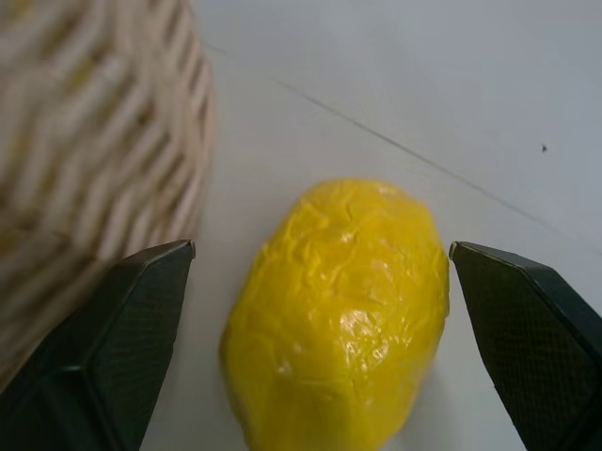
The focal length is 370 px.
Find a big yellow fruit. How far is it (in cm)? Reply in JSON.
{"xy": [333, 331], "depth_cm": 6.8}
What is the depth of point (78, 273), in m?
0.077
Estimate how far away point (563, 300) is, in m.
0.064
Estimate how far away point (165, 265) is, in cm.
7.8
